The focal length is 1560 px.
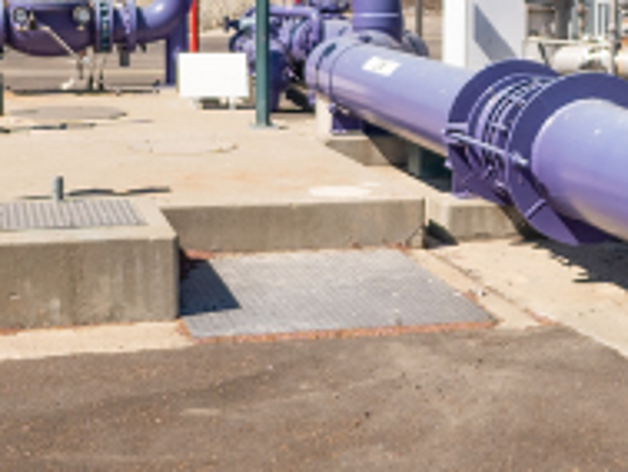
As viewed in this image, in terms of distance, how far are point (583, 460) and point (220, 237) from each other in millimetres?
4954

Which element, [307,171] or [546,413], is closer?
[546,413]

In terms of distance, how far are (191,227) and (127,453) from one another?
4351 mm

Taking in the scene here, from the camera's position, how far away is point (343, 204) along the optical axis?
10.9m

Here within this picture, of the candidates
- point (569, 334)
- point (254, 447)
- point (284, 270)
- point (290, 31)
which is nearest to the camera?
point (254, 447)

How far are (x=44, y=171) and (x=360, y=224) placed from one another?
3344mm

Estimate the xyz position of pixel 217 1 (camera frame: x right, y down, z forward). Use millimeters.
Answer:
(-2728, -6736, 45518)

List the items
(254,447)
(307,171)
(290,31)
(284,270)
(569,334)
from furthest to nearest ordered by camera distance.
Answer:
(290,31) → (307,171) → (284,270) → (569,334) → (254,447)

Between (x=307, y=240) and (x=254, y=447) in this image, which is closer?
(x=254, y=447)

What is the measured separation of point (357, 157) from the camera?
1500 centimetres

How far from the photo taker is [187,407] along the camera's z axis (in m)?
7.11

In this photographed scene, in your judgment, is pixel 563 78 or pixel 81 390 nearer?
pixel 81 390

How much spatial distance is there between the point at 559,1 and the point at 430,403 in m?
8.46

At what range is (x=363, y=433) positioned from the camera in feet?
21.9

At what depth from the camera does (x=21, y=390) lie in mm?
7435

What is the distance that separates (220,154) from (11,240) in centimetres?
559

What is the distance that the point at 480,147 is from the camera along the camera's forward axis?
33.4ft

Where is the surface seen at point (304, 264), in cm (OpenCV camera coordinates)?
(-6, 19, 1036)

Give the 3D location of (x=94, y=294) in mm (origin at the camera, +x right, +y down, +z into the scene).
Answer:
(-1182, 318, 8686)

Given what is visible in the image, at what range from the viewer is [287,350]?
8081 millimetres

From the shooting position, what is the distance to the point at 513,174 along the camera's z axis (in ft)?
31.4

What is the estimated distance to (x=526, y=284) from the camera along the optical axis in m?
9.92

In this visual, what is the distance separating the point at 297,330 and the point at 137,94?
13.3m
